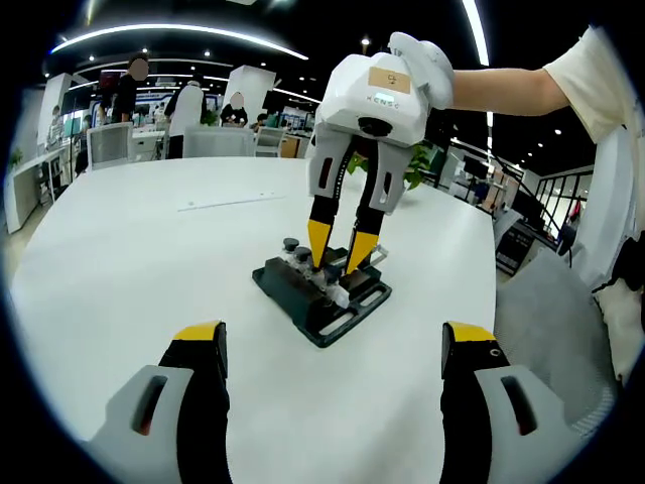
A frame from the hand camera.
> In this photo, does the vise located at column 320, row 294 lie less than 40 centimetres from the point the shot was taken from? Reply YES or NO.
YES.
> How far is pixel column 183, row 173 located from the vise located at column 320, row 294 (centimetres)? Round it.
70 centimetres.
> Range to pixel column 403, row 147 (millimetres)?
166 millimetres.
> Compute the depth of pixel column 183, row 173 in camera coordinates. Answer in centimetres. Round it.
60 centimetres.
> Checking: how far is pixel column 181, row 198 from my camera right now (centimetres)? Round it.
42 centimetres.
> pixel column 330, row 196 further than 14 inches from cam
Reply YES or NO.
NO.
